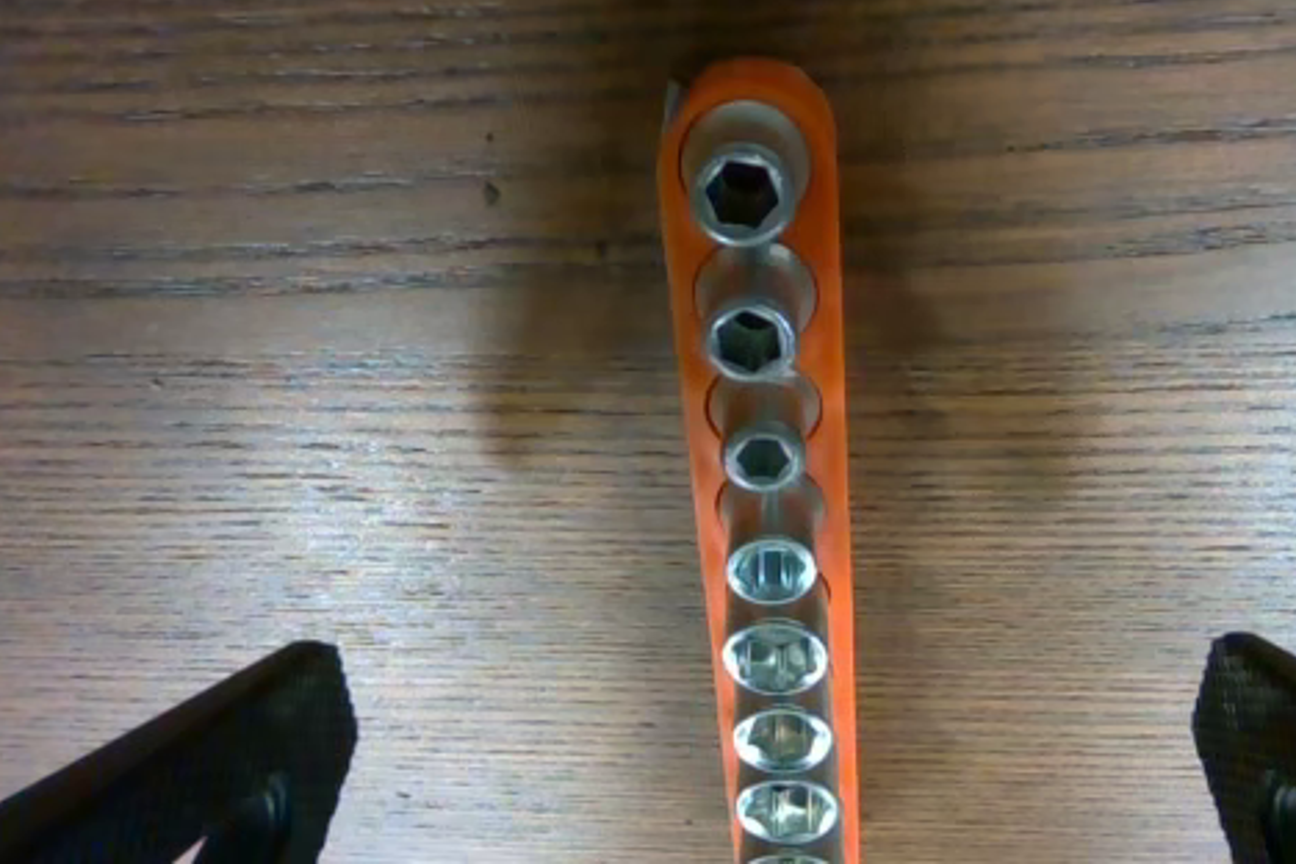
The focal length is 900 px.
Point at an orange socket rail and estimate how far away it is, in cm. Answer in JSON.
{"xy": [751, 78], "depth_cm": 7.9}
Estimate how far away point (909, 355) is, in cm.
10.0
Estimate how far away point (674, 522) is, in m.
0.11
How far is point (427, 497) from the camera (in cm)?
11.4
